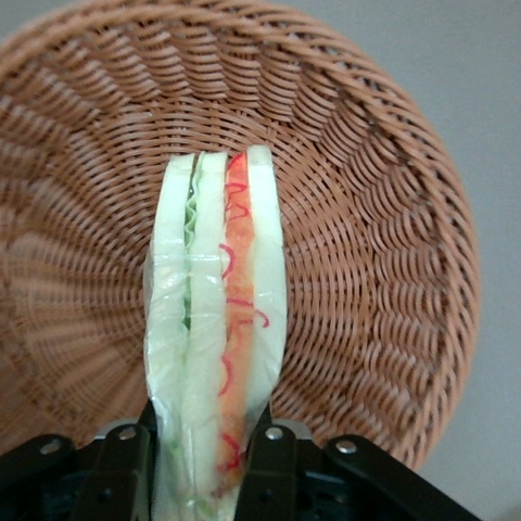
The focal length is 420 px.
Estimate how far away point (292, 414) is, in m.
0.257
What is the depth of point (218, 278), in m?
0.148
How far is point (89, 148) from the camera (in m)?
0.238
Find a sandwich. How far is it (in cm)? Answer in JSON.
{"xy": [216, 326], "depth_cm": 14.2}
